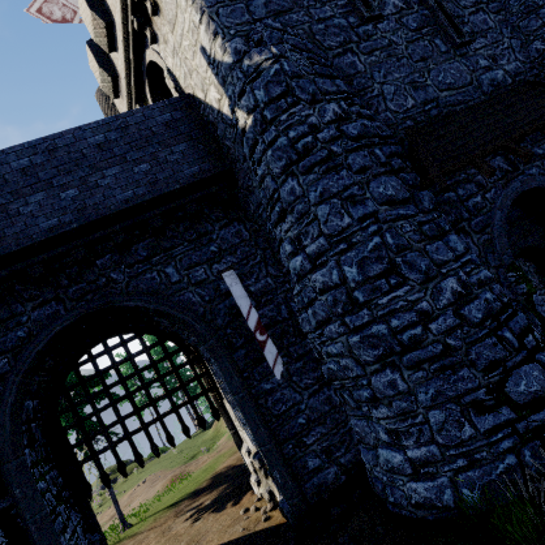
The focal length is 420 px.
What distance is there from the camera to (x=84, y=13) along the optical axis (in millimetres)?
13867

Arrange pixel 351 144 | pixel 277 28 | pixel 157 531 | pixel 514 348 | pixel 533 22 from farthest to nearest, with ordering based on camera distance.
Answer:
pixel 157 531 > pixel 533 22 > pixel 277 28 > pixel 351 144 > pixel 514 348

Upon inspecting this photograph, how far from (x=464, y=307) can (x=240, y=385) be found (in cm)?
537

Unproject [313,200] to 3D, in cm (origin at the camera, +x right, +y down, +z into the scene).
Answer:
(79, -142, 816)

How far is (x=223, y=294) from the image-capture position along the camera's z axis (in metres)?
10.9

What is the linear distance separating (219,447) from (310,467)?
19202mm

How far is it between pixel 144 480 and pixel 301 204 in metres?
34.2

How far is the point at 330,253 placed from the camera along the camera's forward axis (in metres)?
7.98

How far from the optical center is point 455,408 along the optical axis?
723 centimetres

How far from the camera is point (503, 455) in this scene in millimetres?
7007

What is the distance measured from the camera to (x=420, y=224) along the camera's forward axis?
26.5 feet

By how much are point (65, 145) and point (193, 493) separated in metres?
14.2

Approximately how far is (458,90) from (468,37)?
1.73 metres

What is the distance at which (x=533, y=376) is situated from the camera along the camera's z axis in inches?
291

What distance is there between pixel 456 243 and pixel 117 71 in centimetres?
1369

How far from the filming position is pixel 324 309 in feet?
27.3

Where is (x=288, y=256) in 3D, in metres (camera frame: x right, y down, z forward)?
(0.34, -0.36, 9.09)

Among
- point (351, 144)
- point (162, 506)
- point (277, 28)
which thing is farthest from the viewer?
point (162, 506)

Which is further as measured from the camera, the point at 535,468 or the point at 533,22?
the point at 533,22

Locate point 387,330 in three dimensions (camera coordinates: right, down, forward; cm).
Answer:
(202, 102, 751)

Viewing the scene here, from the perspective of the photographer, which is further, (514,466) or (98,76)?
(98,76)

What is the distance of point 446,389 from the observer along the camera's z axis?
7.29m

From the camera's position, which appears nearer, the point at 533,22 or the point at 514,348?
the point at 514,348
